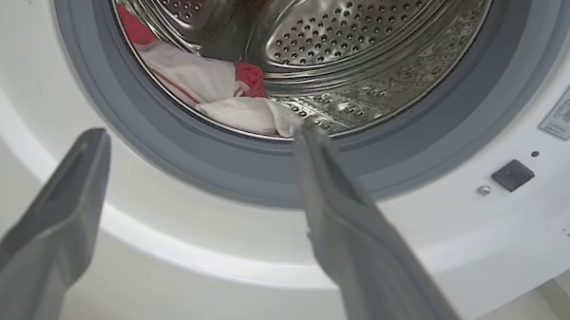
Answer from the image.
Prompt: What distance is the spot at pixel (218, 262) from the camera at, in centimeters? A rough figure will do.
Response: 45 centimeters

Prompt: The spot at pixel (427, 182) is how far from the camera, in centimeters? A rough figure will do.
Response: 40 centimeters

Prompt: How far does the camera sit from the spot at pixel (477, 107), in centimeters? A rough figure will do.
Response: 35 centimeters

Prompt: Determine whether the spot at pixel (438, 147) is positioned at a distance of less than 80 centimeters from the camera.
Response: yes

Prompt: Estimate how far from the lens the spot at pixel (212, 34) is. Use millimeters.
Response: 728 millimeters

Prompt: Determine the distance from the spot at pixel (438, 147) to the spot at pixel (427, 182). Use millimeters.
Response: 37 millimeters

